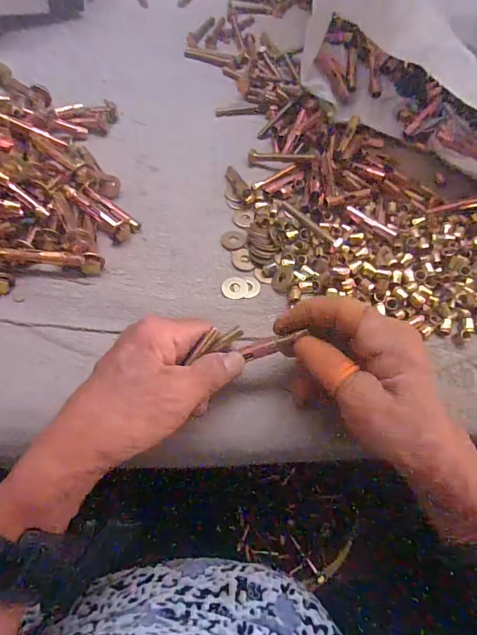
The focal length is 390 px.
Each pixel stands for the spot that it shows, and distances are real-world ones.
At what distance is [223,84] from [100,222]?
0.224 metres

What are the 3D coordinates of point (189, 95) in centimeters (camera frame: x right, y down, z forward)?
(-5.2, -23.7, 41.3)

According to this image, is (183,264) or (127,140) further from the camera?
(127,140)

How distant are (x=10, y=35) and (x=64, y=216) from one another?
0.272 meters

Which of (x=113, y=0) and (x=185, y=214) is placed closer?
(x=185, y=214)

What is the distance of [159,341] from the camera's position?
216mm

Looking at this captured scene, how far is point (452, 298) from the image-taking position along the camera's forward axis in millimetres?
306

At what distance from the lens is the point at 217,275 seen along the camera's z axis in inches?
12.37

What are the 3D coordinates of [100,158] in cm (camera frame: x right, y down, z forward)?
(-12.6, -14.5, 35.5)

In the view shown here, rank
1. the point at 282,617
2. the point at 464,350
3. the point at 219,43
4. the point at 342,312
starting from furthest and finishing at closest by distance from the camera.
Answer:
the point at 219,43
the point at 464,350
the point at 282,617
the point at 342,312

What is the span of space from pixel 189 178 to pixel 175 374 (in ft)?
0.718

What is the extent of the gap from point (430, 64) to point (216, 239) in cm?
20.4

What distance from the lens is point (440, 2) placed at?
1.033 ft

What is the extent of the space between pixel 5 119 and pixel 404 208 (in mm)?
351

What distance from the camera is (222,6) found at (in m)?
0.486

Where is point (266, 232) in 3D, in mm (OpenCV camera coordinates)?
(24, -73, 332)

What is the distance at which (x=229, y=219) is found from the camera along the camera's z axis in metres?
0.342

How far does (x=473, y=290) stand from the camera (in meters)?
0.314

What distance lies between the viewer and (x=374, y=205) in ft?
1.151

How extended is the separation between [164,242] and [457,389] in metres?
0.252

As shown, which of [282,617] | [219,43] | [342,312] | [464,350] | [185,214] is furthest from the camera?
[219,43]

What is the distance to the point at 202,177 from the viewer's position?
1.185 feet

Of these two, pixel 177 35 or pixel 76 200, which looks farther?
pixel 177 35
